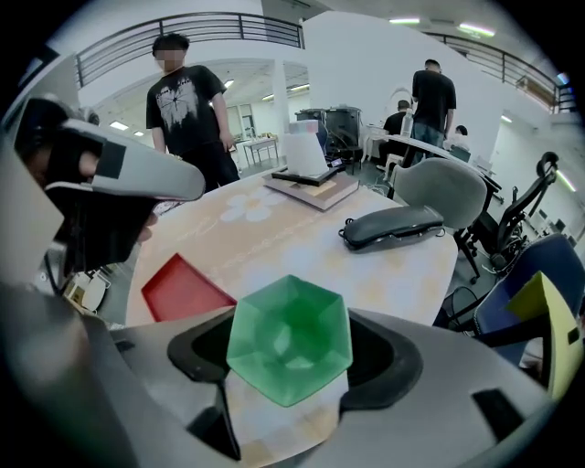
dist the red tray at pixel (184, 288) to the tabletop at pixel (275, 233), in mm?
That's roughly 181 mm.
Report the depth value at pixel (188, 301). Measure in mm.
Somewhere near 162 mm.
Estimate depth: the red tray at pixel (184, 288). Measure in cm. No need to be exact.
18 cm from the camera.
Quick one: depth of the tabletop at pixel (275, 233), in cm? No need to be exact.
Maybe 25 cm.
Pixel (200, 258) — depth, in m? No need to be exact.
0.23 m.
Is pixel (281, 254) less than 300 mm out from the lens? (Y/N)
Y
